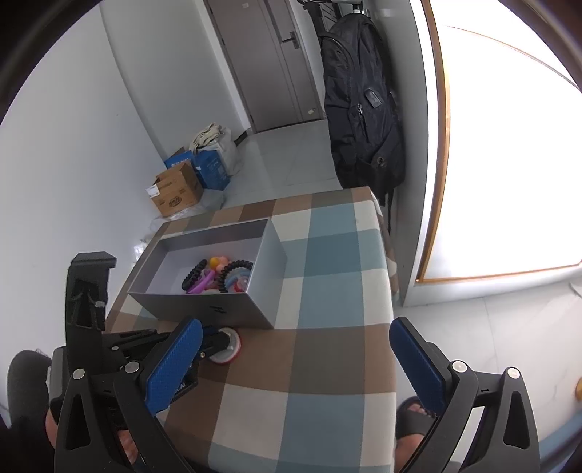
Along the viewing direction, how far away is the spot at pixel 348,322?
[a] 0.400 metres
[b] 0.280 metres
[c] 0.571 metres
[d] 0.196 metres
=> [d]
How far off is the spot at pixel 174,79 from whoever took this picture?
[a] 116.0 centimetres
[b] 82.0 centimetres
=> [a]
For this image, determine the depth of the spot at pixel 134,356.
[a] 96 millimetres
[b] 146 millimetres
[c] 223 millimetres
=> [b]
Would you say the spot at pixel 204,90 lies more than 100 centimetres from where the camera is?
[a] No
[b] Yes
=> [b]
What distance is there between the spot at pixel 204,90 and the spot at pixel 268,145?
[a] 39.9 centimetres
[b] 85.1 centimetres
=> [b]
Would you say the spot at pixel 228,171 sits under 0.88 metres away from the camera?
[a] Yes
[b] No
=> [b]
